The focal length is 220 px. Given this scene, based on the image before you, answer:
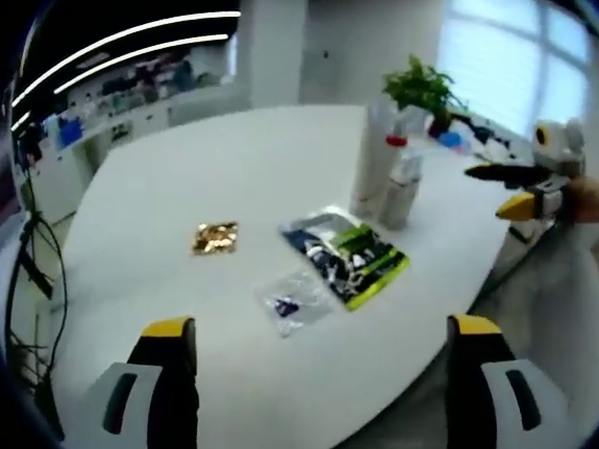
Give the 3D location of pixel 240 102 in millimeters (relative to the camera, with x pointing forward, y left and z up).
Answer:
(1082, 345, 684)

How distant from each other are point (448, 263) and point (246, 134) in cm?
67.4

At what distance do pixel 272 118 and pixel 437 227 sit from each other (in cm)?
80.0

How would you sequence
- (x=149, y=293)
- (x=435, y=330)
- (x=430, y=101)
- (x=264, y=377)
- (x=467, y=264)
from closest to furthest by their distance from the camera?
(x=264, y=377)
(x=435, y=330)
(x=149, y=293)
(x=467, y=264)
(x=430, y=101)

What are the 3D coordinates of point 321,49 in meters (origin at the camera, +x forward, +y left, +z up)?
(2.438, -0.266, 2.520)

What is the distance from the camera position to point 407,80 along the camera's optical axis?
0.772m

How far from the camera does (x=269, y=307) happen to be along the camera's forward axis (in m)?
0.226

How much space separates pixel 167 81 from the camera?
105.08 inches

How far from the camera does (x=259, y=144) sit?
1.973 ft

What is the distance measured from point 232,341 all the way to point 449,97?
3.859ft

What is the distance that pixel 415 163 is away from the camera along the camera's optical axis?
10.67 inches

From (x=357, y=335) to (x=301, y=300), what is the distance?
73 mm

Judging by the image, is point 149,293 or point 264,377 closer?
point 264,377

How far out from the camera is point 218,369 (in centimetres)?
16.7

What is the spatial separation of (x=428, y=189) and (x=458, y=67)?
206.5 centimetres

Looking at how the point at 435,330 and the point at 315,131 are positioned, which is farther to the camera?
the point at 315,131

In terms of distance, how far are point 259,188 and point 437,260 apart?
331 millimetres

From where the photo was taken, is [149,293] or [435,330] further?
[149,293]

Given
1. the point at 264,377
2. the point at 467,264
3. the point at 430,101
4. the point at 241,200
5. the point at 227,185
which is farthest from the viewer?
the point at 430,101

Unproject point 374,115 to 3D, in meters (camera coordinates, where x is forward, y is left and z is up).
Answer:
(0.247, -0.094, 0.140)

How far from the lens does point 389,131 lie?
28.5cm

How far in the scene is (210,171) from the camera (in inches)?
18.51

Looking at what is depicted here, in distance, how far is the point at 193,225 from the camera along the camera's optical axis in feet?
1.066
